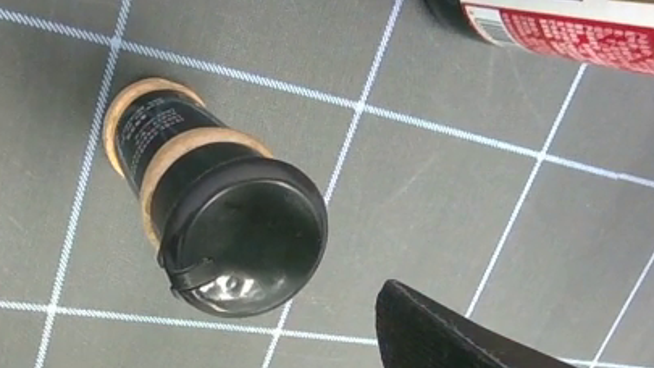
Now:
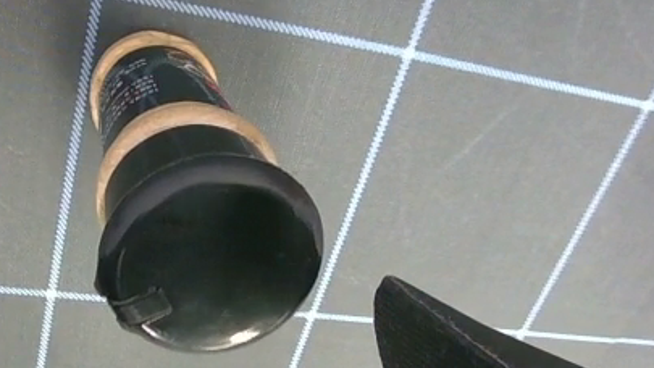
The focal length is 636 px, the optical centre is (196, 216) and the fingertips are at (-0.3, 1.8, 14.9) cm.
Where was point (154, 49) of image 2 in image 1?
[164, 92]
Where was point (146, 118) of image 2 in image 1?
[184, 137]
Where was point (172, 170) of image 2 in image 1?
[225, 167]
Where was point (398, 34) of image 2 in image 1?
[352, 90]
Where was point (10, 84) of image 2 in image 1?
[35, 119]
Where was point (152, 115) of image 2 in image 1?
[189, 135]
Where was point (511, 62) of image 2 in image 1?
[438, 116]
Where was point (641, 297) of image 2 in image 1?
[544, 318]
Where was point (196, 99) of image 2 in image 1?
[217, 126]
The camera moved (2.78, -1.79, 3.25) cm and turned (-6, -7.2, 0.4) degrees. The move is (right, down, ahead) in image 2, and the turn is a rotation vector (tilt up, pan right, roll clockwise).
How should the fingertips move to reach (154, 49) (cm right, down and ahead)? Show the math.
In image 1: (164, 92)
Lens distortion: small
With the camera's turn undone = (164, 92) rotated by (6, 7.2, -0.4) degrees = (243, 21)
Disparity in x = 243 - 154 = 89 px
Pixels from centre = 243 - 196 = 47 px
Depth = (focal length · move right - pixels from centre · move ahead) / disparity = (636 · 2.78 - 47 · 3.25) / 89 = (1768.08 - 152.75) / 89 = 1615.33 / 89 = 18.1 cm
Right of the camera = (x - centre x) · depth / focal length = (154 - 196) · 18.1 / 636 = -1.2 cm
Down from the camera = (y - centre y) · depth / focal length = (49 - 216) · 18.1 / 636 = -4.8 cm
From the fingertips = (right, down, depth) - fingertips = (-1.2, -4.8, 18.1) - (-0.3, 1.8, 14.9) = (-0.9, -6.6, 3.2) cm
Between the fingers? no
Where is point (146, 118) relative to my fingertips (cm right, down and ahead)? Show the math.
In image 1: (184, 137)
Lens distortion: small
With the camera's turn undone = (184, 137) rotated by (6, 7.2, -0.4) degrees = (264, 67)
Disparity in x = 264 - 146 = 118 px
Pixels from centre = 264 - 196 = 68 px
Depth = (focal length · move right - pixels from centre · move ahead) / disparity = (636 · 2.78 - 68 · 3.25) / 118 = (1768.08 - 221) / 118 = 1547.08 / 118 = 13.1 cm
Right of the camera = (x - centre x) · depth / focal length = (146 - 196) · 13.1 / 636 = -1.0 cm
Down from the camera = (y - centre y) · depth / focal length = (118 - 216) · 13.1 / 636 = -2.0 cm
From the fingertips = (right, down, depth) - fingertips = (-1.0, -2.0, 13.1) - (-0.3, 1.8, 14.9) = (-0.7, -3.8, -1.8) cm
Between the fingers? no
